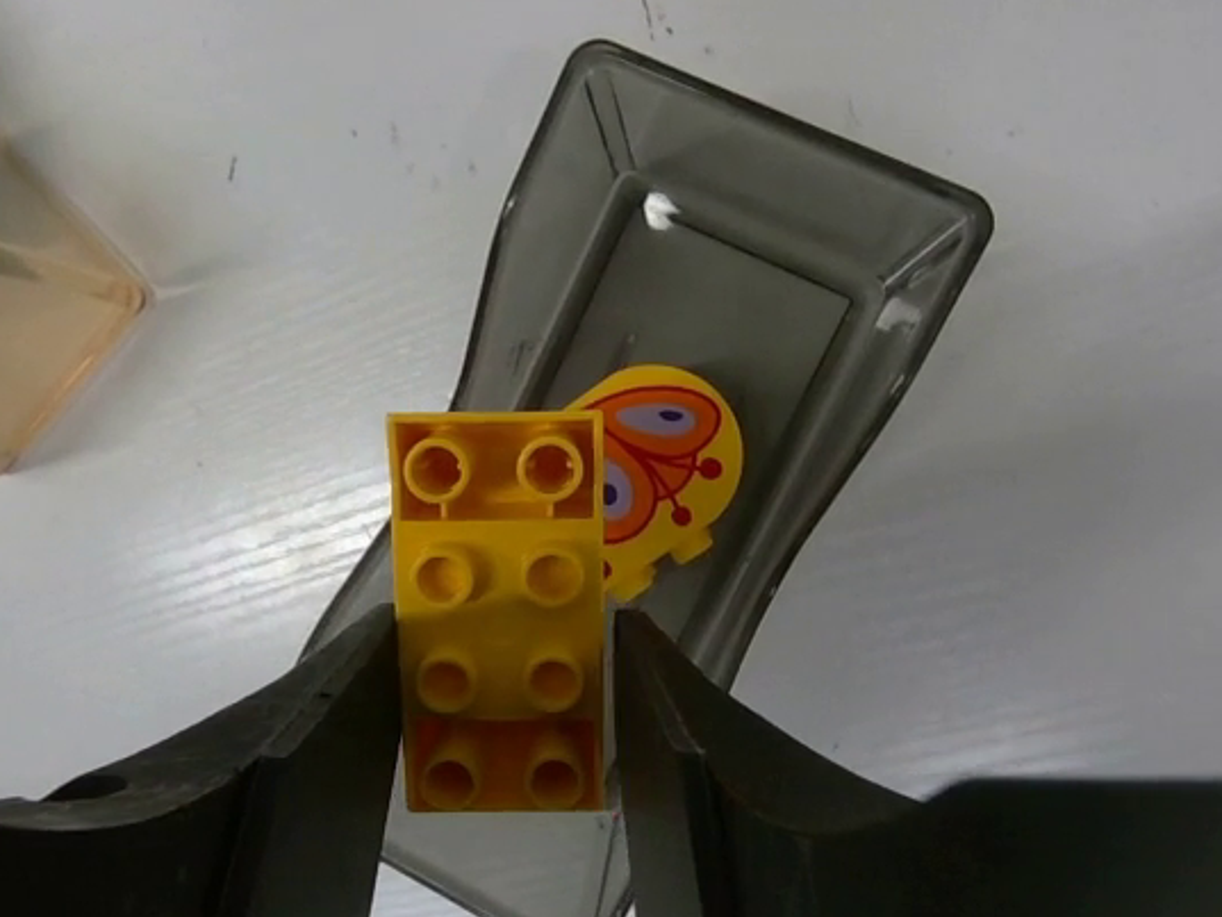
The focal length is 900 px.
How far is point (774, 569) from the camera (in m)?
0.184
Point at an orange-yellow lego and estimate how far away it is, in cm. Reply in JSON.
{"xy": [494, 620], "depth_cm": 13.3}
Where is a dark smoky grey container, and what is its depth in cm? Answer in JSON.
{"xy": [795, 249], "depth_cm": 21.1}
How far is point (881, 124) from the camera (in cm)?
21.1
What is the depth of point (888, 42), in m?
0.209
